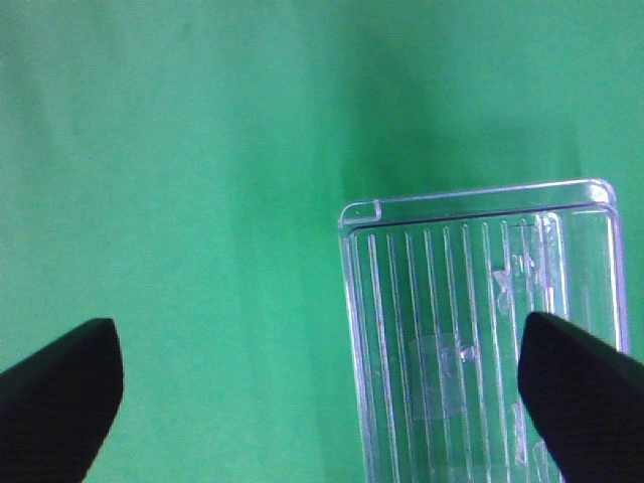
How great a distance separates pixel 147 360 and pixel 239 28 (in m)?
0.207

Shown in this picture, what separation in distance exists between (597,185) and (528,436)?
0.155m

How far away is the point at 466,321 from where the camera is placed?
0.295m

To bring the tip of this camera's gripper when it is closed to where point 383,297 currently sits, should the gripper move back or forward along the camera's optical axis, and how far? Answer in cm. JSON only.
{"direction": "forward", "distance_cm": 17.5}

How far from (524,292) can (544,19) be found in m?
0.156

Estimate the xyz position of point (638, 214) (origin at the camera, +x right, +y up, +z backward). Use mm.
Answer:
(183, 3, -288)

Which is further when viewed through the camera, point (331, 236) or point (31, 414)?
point (331, 236)

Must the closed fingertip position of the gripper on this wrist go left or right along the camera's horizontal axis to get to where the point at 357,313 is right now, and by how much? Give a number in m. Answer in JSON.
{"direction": "right", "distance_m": 0.023}

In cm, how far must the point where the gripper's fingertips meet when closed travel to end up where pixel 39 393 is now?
5.9

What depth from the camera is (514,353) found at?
295mm

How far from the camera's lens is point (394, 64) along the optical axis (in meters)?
0.288

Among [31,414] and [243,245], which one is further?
[243,245]

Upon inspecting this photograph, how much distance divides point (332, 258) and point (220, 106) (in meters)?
0.112

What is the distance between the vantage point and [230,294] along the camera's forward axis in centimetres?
30.1

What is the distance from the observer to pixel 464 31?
28.5cm

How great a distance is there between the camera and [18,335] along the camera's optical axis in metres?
0.308

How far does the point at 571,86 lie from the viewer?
0.285 meters

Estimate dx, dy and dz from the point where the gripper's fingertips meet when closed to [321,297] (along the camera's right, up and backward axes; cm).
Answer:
(0.1, -1.5, -17.8)

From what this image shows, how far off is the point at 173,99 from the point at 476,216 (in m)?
0.191

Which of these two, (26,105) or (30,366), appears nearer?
(30,366)

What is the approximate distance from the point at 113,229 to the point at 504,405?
25.6cm

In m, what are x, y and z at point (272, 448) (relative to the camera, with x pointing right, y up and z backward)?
(-0.029, -0.140, -0.306)

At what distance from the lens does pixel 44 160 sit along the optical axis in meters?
0.300

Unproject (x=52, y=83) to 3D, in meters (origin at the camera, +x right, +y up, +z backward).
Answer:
(-0.158, 0.081, -0.296)

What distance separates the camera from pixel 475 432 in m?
0.299
